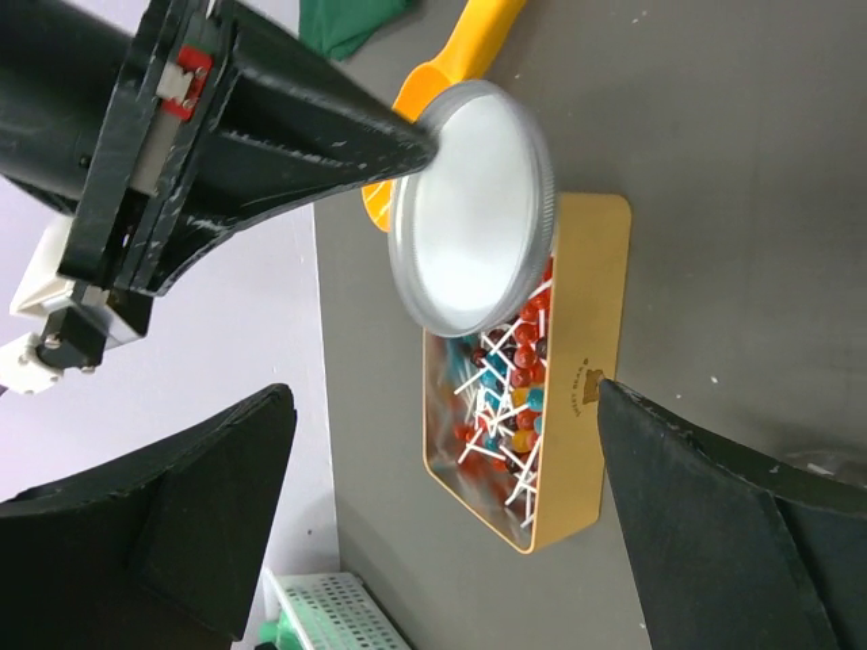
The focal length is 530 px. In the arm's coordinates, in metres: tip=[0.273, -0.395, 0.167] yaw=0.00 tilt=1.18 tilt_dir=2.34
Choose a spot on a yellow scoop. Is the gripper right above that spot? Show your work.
Yellow scoop: at (485, 20)
Where the gripper would land: (743, 344)
Offset right in the image ≈ -0.128 m
Offset up in the image ≈ 0.164 m
Image right, in the arm's axes = (cos(yaw), sin(yaw)) = (cos(0.00), sin(0.00)) = (1.000, 0.000)
Image up, in the arm's axes = (-sin(yaw), cos(yaw)) = (0.000, 1.000)
Move = offset right × image right + offset up × image up = -0.128 × (1.000, 0.000) + 0.164 × (0.000, 1.000) = (-0.128, 0.164) m
Goal = tip + move = (0.273, -0.395) + (-0.128, 0.164) = (0.145, -0.231) m
Distance to move = √((-0.128)² + 0.164²) = 0.208 m
Lined up (within 0.02 m)? 0.208 ≥ 0.02, so no
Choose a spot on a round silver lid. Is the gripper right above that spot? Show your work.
Round silver lid: at (470, 236)
Where the gripper would land: (743, 344)
Offset right in the image ≈ -0.037 m
Offset up in the image ≈ 0.045 m
Image right, in the arm's axes = (cos(yaw), sin(yaw)) = (cos(0.00), sin(0.00)) = (1.000, 0.000)
Image up, in the arm's axes = (-sin(yaw), cos(yaw)) = (0.000, 1.000)
Move = offset right × image right + offset up × image up = -0.037 × (1.000, 0.000) + 0.045 × (0.000, 1.000) = (-0.037, 0.045) m
Goal = tip + move = (0.273, -0.395) + (-0.037, 0.045) = (0.236, -0.350) m
Distance to move = √((-0.037)² + 0.045²) = 0.058 m
Lined up (within 0.02 m)? 0.058 ≥ 0.02, so no
